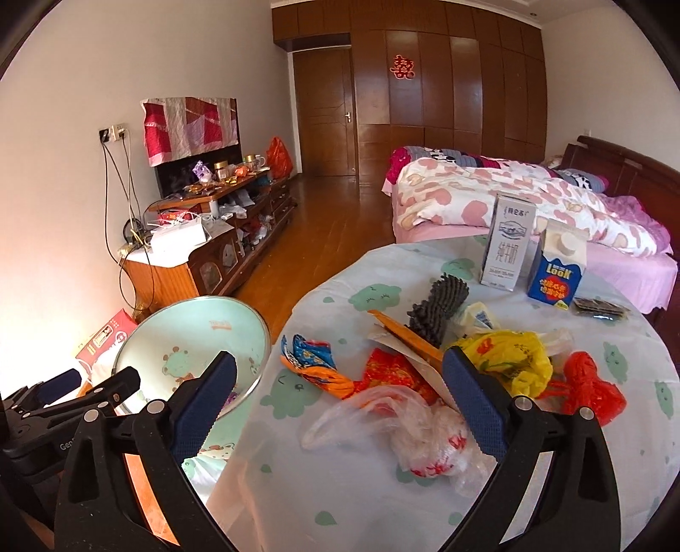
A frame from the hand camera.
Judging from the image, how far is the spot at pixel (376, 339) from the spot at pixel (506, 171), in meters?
1.629 meters
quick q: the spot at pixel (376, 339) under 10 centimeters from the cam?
no
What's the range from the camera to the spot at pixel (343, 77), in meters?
2.906 meters
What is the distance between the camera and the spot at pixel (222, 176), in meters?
1.359 meters
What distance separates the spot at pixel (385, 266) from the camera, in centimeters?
36.4 centimeters
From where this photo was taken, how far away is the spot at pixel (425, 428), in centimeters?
14.0 centimeters
